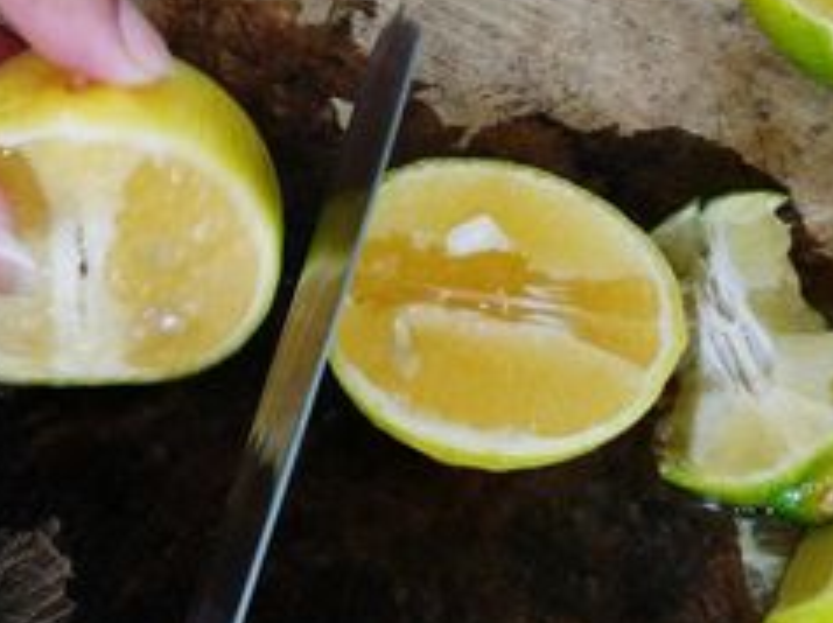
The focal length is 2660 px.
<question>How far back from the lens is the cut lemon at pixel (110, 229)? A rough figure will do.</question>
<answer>16 inches</answer>
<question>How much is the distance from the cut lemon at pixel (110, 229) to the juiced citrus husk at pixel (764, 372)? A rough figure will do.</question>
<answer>4 inches</answer>
